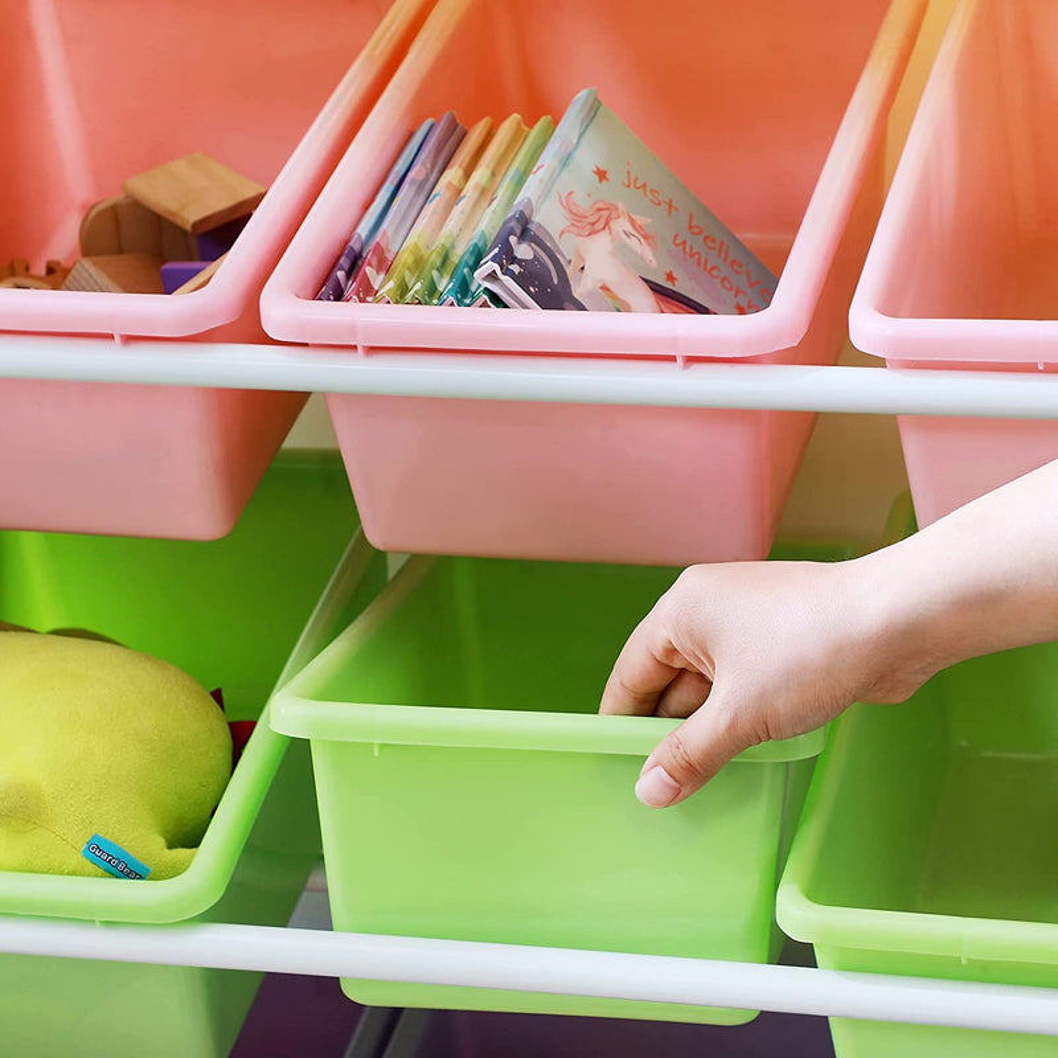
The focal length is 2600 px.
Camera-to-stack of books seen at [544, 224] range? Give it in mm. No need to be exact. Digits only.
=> 983
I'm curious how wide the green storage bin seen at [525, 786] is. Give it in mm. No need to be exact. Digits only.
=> 207
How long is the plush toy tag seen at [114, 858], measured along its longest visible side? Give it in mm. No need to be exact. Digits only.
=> 27
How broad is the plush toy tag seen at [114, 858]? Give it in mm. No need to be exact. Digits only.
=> 12
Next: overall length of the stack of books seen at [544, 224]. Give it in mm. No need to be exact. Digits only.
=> 161
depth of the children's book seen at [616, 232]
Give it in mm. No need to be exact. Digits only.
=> 1008
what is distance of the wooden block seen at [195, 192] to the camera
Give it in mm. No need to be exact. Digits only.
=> 1152
